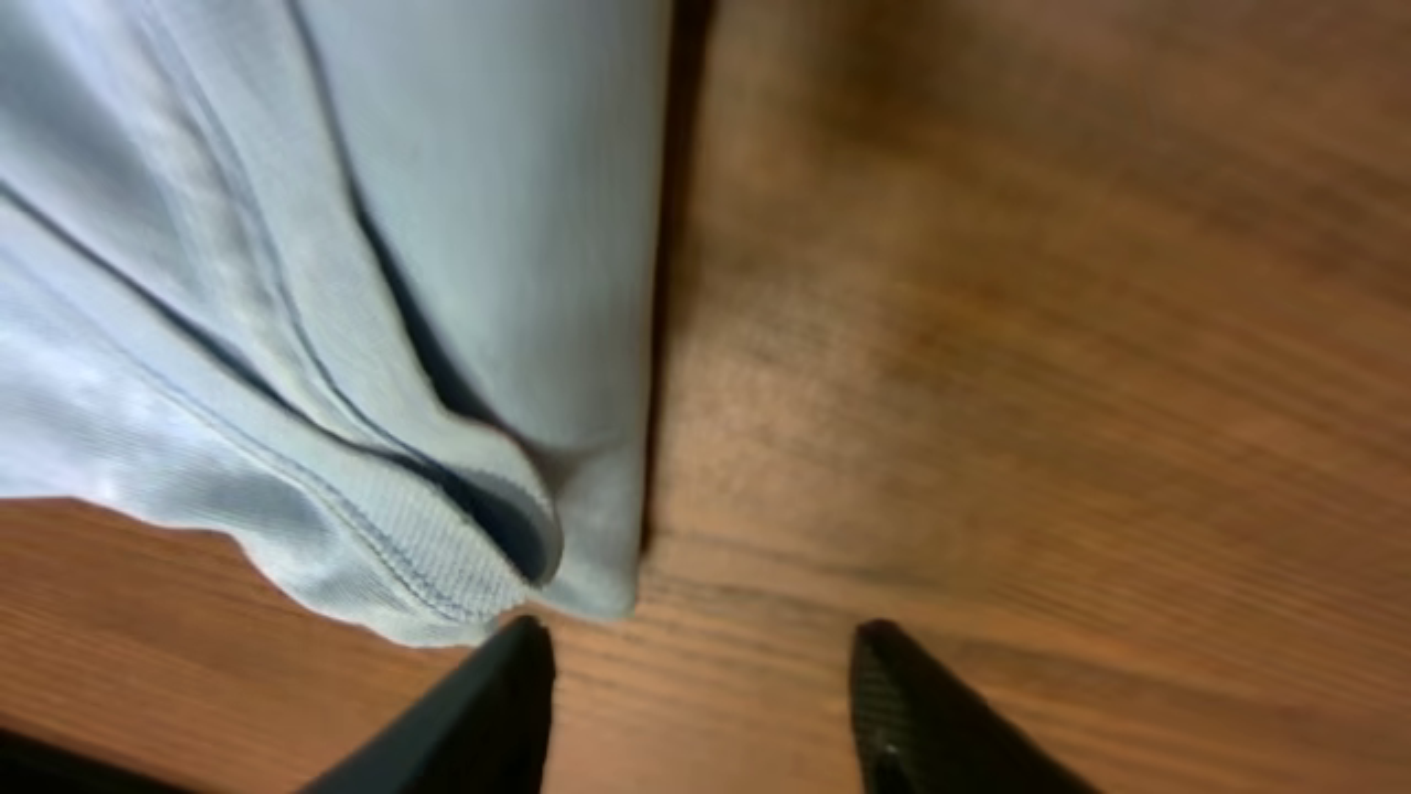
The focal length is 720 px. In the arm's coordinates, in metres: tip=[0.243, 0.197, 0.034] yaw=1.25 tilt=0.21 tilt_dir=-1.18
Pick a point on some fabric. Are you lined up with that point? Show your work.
Fabric: pixel (331, 184)
Going straight down, the gripper lands at: (737, 462)
Offset right in the picture ≈ -0.051 m
Offset up in the picture ≈ 0.055 m
Picture right, in the arm's axes = (cos(yaw), sin(yaw)) = (cos(1.25), sin(1.25)) = (0.315, 0.949)
Picture up, in the arm's axes = (-sin(yaw), cos(yaw)) = (-0.949, 0.315)
Move = offset right * picture right + offset up * picture up = -0.051 * (0.315, 0.949) + 0.055 * (-0.949, 0.315) = (-0.068, -0.031) m
New position = tip + move = (0.243, 0.197) + (-0.068, -0.031) = (0.175, 0.166) m
Length of the move = sqrt((-0.068)^2 + (-0.031)^2) = 0.075 m
Lined up (within 0.02 m)? 0.075 >= 0.02, so no
